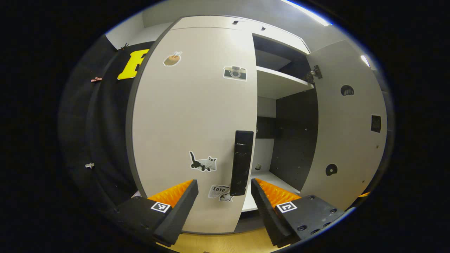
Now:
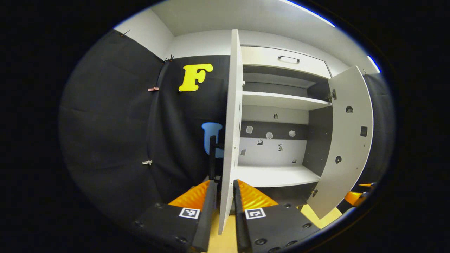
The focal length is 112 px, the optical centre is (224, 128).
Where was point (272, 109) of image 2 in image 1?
hidden
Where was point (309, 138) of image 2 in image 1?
[278, 137]
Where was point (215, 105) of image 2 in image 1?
hidden
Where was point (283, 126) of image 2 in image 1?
hidden
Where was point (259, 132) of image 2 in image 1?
hidden
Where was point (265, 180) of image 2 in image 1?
hidden
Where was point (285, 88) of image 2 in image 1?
hidden
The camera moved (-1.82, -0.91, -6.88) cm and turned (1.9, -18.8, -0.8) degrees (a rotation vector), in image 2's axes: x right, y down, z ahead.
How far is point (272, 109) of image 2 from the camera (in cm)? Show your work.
In image 1: hidden, so can't triangulate
Depth by eye ≈ 67.8 cm
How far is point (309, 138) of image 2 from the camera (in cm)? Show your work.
In image 1: (278, 137)
Lens distortion: too large to triangulate
Depth by eye ≈ 58.7 cm
